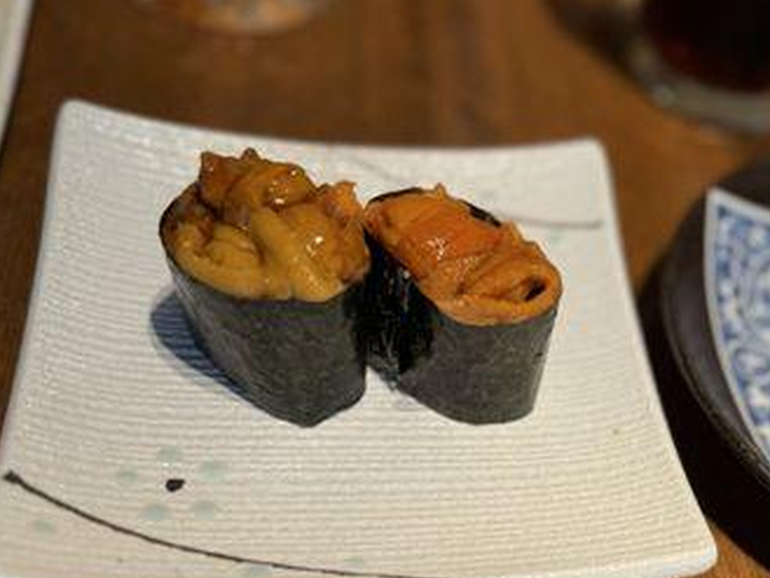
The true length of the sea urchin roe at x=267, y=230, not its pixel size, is 4.5 cm.
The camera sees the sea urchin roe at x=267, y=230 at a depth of 33.0 cm.
